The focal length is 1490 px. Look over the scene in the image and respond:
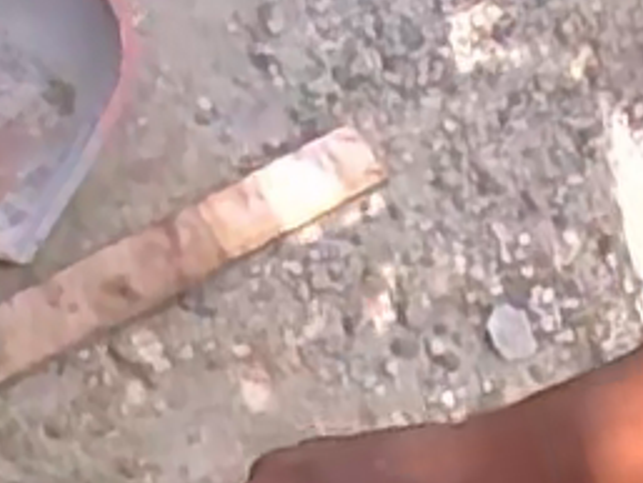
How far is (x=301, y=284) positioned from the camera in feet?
5.529

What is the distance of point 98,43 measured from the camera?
1.865m

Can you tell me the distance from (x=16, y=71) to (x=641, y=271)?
783 mm

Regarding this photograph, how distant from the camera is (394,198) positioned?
175.3 cm

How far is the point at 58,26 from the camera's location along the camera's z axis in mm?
1857

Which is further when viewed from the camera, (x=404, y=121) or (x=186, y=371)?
(x=404, y=121)

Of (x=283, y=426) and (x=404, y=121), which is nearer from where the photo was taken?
(x=283, y=426)

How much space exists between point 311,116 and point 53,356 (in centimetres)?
45.0

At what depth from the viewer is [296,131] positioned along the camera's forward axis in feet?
5.943

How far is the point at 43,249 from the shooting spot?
1.670 metres

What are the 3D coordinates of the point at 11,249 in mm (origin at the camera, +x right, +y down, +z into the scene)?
(-348, 9, 1663)

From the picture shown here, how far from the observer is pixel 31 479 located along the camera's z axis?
5.067ft

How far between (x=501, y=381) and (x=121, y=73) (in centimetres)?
60.7

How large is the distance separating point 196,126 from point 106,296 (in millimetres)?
290

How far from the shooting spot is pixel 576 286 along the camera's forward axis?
5.543 ft

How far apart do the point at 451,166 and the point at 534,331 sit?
230 millimetres

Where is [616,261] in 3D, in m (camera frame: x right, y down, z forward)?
(0.327, 0.021, 1.699)

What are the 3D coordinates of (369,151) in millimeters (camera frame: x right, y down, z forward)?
(56, -107, 1779)

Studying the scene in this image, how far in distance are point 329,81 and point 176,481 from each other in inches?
21.51

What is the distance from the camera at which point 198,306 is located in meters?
1.662
